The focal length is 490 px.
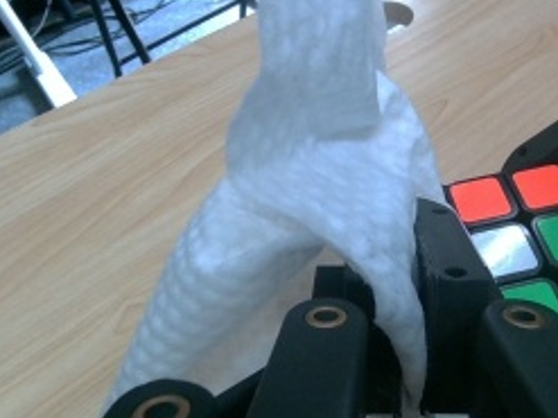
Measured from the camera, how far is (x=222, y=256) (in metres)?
0.09

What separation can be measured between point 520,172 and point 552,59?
0.19 meters

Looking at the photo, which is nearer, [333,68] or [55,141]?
[333,68]

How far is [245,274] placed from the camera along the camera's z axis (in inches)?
3.56

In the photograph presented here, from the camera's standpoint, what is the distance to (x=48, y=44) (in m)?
1.82

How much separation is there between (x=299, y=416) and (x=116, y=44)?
67.70 inches

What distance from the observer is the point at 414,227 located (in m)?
0.09

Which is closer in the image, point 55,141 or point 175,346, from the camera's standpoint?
point 175,346

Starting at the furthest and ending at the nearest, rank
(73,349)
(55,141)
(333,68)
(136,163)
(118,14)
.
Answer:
(118,14), (55,141), (136,163), (73,349), (333,68)

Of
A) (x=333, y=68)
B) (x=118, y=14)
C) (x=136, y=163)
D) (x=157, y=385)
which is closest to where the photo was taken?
(x=157, y=385)

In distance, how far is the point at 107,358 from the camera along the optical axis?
213 mm

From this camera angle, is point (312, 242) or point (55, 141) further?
point (55, 141)

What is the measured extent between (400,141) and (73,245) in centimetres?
21.2

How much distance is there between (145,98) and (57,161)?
0.07 m

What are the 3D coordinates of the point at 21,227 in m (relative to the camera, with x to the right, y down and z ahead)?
(-0.134, 0.010, 0.281)

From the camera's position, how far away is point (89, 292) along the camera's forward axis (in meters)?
0.24

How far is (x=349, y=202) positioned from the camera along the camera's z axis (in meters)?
0.08

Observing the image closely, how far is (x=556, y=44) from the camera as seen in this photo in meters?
0.29

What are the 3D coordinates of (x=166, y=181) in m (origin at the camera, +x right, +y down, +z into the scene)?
(-0.060, -0.015, 0.280)

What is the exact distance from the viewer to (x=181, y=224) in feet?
0.84

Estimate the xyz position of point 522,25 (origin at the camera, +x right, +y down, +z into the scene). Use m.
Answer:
(0.164, -0.124, 0.312)

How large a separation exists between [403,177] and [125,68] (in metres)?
1.49
